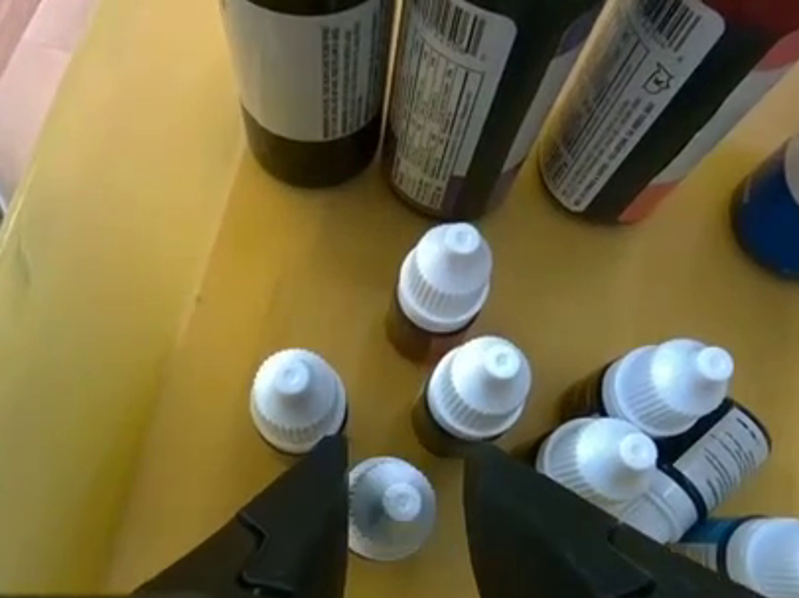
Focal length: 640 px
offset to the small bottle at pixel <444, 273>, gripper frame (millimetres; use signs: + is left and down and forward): [-5, -31, 16]
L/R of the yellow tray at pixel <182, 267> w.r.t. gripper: left
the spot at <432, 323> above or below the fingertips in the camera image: above
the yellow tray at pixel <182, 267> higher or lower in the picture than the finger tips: higher
